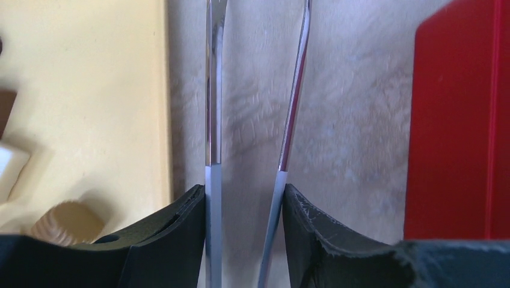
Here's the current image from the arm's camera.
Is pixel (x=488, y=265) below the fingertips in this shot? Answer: yes
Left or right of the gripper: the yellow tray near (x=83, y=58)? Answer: left
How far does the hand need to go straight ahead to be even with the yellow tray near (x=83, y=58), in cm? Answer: approx. 6.0 centimeters
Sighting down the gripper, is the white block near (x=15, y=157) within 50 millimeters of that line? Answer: no
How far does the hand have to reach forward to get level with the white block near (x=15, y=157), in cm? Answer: approx. 0.8 centimeters
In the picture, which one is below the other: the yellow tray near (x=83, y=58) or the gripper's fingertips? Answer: the gripper's fingertips
